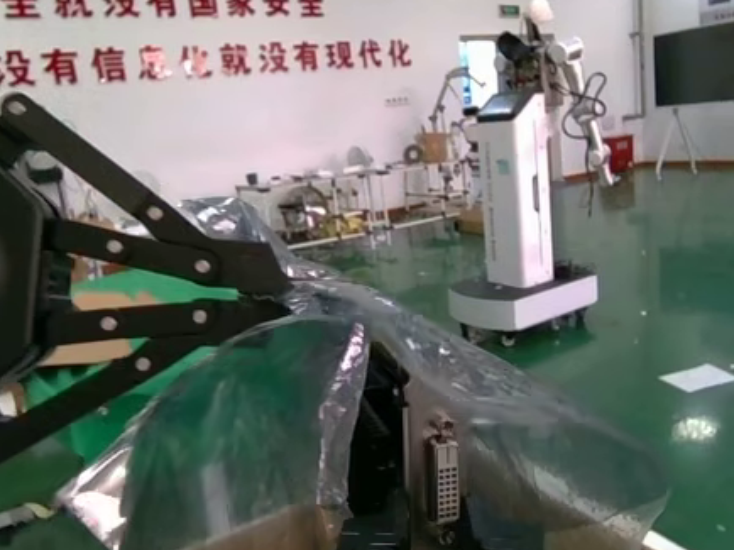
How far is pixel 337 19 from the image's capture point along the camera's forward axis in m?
6.159

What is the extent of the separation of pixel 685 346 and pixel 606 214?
3.437 m

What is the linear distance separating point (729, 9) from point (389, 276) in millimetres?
5041

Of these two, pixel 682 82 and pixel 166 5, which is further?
pixel 682 82

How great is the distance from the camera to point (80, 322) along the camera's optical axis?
206 millimetres

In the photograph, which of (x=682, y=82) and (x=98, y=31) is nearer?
(x=98, y=31)

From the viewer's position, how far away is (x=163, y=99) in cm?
574.6

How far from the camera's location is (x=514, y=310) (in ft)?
10.040

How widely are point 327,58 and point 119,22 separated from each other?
5.907 ft

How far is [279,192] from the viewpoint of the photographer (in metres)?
5.928

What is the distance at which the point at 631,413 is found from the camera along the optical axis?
239.5 centimetres

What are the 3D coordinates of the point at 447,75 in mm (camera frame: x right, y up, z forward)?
(802, 1987, 6537)

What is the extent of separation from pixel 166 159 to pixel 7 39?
1.473 m

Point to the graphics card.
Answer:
[443, 483]

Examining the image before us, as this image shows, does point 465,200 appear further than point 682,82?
No

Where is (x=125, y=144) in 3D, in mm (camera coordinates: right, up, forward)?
(-2037, 1106, 5690)

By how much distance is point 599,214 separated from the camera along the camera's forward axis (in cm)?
619.7

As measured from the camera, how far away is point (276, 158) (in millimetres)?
6103
